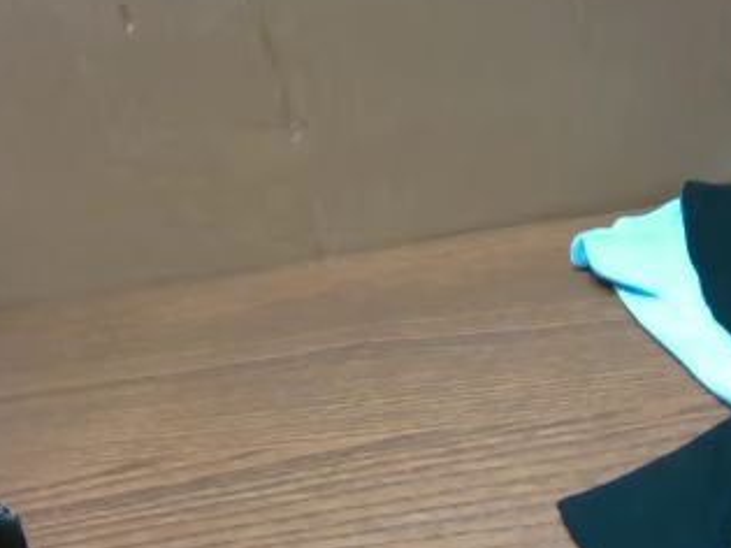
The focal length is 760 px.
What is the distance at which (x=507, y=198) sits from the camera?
0.614 meters

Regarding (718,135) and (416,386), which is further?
(718,135)

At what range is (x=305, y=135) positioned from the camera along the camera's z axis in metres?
0.598

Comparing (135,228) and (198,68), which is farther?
(135,228)

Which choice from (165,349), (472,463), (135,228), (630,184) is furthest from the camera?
(135,228)

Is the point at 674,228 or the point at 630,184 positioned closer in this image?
the point at 674,228

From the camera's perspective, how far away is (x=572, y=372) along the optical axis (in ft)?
1.404

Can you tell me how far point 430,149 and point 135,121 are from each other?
0.236m

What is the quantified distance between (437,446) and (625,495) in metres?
0.102

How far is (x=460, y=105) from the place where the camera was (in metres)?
0.577

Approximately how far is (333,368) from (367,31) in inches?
9.82

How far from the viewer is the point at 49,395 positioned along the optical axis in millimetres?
536

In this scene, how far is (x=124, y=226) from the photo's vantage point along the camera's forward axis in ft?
2.143

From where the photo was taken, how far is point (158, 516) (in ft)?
1.293

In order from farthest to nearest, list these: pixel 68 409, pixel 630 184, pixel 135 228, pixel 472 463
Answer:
pixel 135 228, pixel 630 184, pixel 68 409, pixel 472 463

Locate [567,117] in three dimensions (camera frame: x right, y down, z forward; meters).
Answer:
(0.156, -0.121, 0.575)

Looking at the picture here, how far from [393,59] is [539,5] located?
0.112 metres

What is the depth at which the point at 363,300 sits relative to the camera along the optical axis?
22.09 inches

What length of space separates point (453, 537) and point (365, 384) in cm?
14.0

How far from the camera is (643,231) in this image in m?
0.538

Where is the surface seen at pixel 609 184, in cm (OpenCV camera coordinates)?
(19.6, -7.2, 60.1)

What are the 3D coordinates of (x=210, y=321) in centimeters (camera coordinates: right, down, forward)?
(-12.0, 3.7, 58.8)

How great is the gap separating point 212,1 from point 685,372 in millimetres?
408
